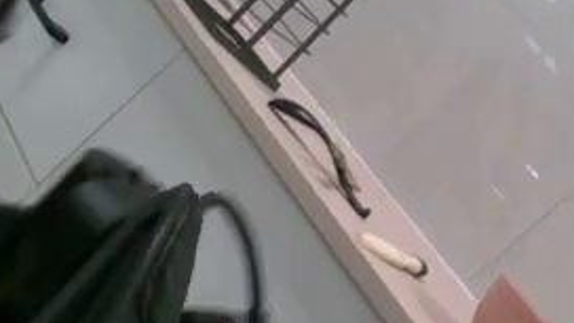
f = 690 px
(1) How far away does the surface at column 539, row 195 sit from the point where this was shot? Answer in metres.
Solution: approximately 1.10m
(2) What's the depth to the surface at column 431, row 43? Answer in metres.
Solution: approximately 1.34m
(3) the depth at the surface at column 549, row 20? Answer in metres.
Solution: approximately 1.21m
